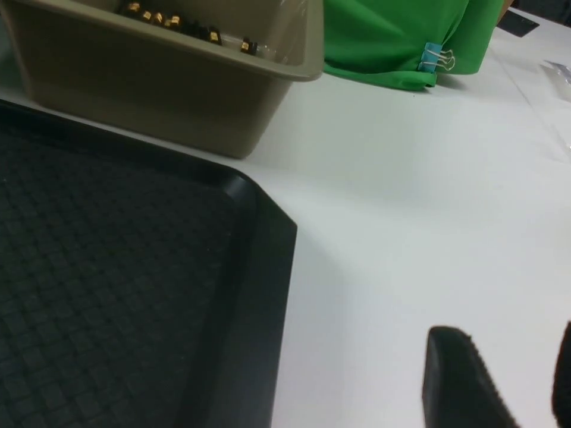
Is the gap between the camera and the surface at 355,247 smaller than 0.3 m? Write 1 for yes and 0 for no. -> 0
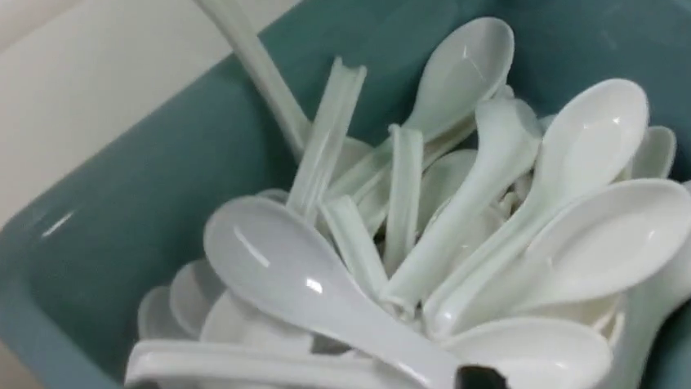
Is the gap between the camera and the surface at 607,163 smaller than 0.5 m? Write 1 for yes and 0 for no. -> 1
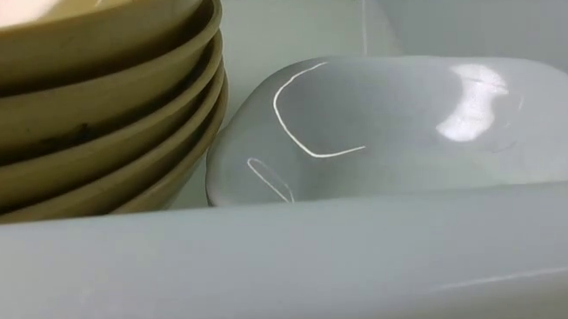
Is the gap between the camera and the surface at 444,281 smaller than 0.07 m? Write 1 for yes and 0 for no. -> 0
